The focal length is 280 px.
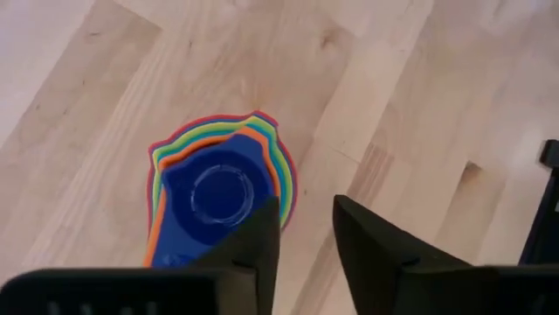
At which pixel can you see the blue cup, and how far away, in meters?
(214, 192), 0.156 meters

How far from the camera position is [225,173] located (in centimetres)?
15.6

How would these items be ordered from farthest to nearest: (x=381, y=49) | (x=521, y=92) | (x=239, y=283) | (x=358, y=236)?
(x=521, y=92), (x=381, y=49), (x=358, y=236), (x=239, y=283)

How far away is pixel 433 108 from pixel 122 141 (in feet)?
0.852

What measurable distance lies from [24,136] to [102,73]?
0.218 ft

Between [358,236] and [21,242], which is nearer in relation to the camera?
[358,236]

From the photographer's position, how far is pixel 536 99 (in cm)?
27.8

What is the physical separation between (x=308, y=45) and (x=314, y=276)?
0.188 m

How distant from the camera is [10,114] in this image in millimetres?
191

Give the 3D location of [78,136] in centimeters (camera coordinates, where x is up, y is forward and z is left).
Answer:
(1.7, 19.8, 14.4)

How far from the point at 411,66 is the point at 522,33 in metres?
0.133

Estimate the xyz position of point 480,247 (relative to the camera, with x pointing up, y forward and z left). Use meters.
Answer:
(-0.080, 0.258, -0.183)

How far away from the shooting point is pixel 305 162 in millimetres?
229

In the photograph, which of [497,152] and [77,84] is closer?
[77,84]

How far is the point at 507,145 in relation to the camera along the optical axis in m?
0.269

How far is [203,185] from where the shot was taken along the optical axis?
0.154 m

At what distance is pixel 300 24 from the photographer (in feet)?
0.766

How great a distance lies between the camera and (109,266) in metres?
0.198
